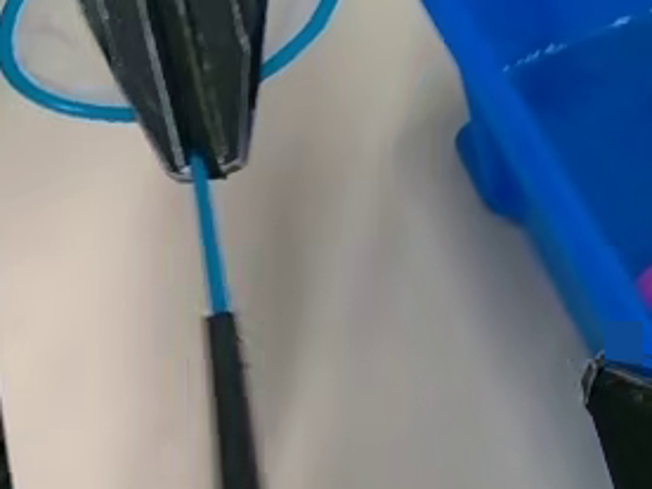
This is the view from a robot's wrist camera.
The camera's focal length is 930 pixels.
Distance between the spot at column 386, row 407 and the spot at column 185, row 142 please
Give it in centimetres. 19.2cm
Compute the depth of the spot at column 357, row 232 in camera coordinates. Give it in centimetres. 36.0cm
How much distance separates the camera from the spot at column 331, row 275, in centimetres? 35.3cm
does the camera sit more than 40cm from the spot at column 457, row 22 no
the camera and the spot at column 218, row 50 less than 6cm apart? no
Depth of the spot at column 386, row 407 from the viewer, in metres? 0.311m
